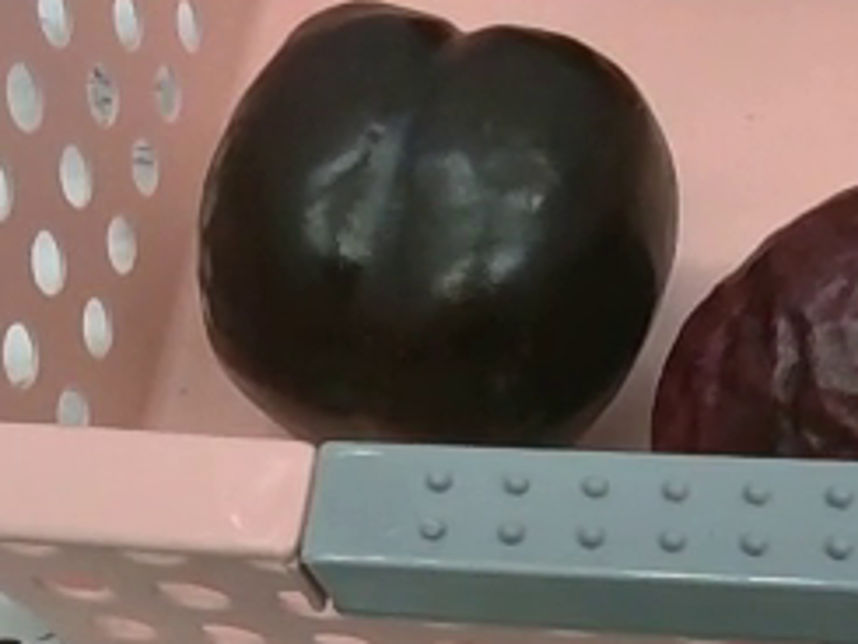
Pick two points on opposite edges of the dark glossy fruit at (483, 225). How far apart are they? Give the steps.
True size ≈ 5.9 cm
Endpoints: (201, 214), (673, 234)
Apparent size = √((673 - 201)² + (234 - 214)²) = 472 px
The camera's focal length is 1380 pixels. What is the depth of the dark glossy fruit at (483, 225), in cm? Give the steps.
Distance from the camera = focal length · true size / apparent size = 1380 · 5.9 / 472 = 17.3 cm
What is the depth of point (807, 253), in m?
0.156
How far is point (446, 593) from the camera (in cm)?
11.5
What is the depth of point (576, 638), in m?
0.147
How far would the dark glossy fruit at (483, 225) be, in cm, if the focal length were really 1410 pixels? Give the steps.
Distance from the camera = focal length · true size / apparent size = 1410 · 5.9 / 472 = 17.6 cm
